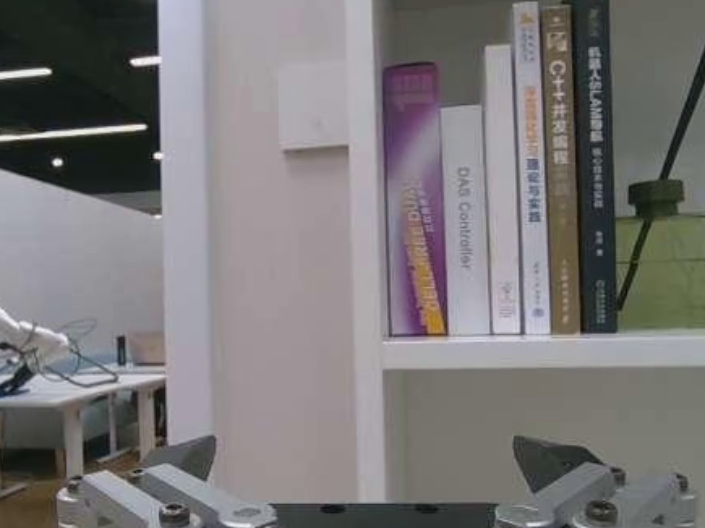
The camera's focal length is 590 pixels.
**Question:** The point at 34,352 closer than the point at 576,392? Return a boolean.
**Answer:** False

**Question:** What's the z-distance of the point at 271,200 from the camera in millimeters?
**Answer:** Approximately 673 millimetres

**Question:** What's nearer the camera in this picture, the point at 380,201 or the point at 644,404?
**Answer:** The point at 380,201

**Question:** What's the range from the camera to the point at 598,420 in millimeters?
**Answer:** Approximately 629 millimetres

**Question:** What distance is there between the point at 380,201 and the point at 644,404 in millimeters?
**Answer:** Approximately 395 millimetres

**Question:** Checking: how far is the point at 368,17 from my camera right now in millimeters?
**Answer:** Approximately 422 millimetres

